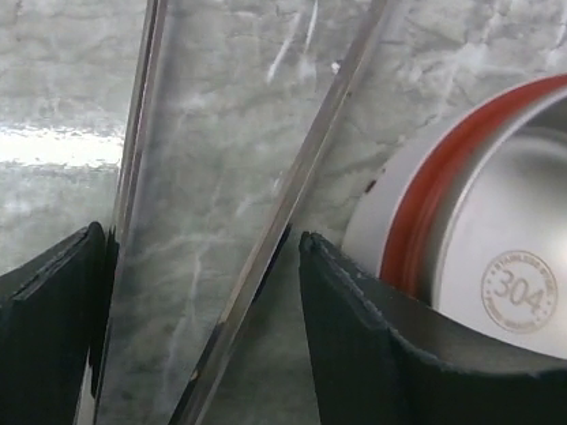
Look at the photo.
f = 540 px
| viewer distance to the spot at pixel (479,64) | 17.9 centimeters. |
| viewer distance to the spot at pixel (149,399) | 15.2 centimeters. |
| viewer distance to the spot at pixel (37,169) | 14.6 centimeters. |
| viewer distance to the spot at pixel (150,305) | 15.3 centimeters. |
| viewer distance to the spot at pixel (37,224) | 14.6 centimeters. |
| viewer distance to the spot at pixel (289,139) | 16.4 centimeters. |
